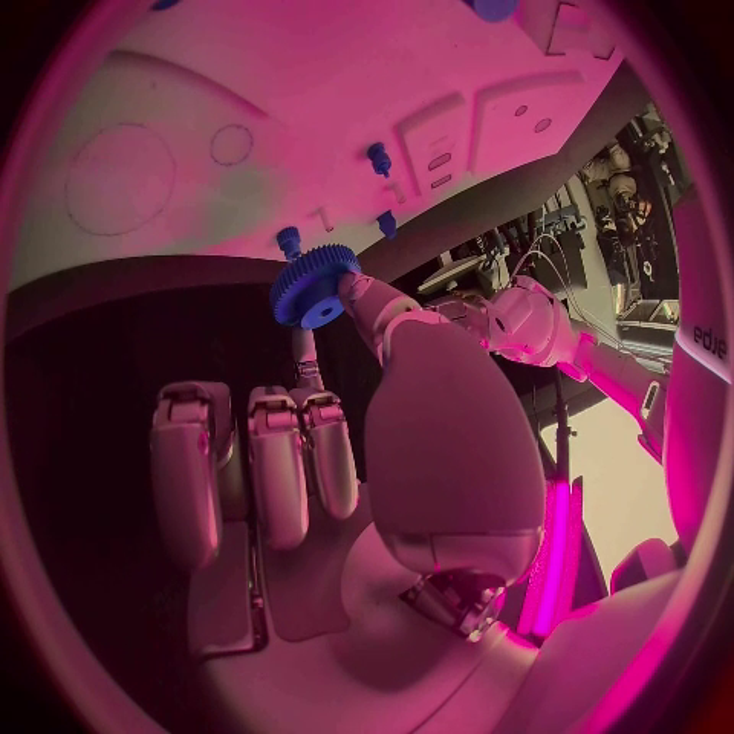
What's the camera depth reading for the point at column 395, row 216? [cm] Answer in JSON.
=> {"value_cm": 23.9}
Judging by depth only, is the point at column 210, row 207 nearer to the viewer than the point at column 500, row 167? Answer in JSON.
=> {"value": true}
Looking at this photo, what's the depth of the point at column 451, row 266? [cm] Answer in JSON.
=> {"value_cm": 137.3}
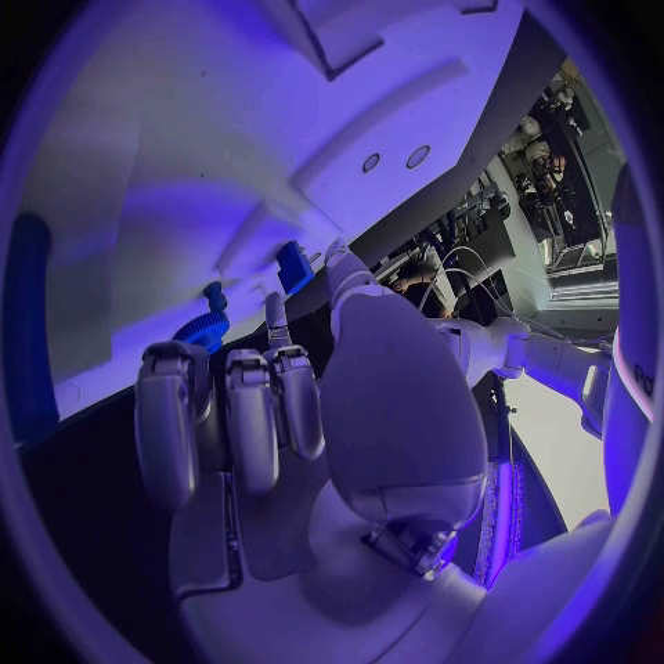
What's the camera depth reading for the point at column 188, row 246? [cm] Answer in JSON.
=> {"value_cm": 7.5}
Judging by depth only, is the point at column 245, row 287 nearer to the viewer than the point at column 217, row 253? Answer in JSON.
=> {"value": false}
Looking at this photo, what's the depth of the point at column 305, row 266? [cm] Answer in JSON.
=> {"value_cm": 12.4}
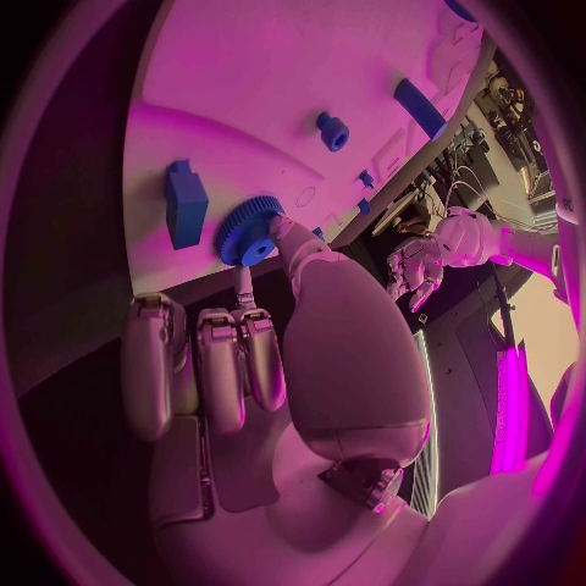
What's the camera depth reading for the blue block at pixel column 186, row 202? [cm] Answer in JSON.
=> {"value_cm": 4.9}
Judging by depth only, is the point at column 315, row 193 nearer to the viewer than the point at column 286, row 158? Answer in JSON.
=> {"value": false}
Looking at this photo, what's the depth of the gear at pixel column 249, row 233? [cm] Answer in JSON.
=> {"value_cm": 11.2}
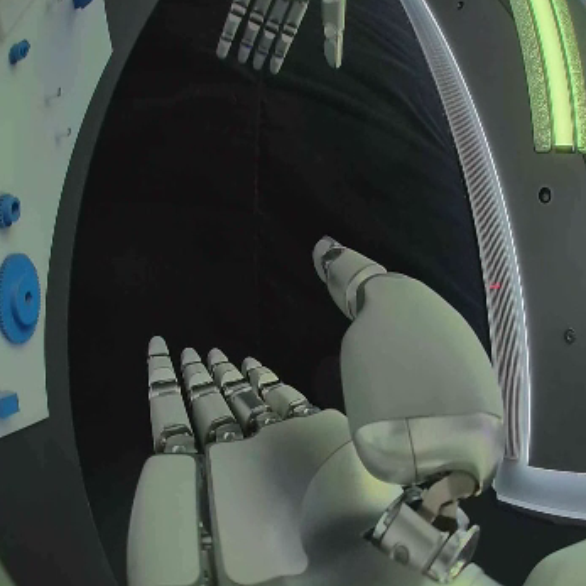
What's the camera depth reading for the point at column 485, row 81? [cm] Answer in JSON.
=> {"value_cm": 80.1}
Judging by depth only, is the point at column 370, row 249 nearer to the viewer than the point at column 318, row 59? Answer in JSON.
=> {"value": true}
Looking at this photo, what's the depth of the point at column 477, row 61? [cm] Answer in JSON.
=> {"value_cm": 81.9}
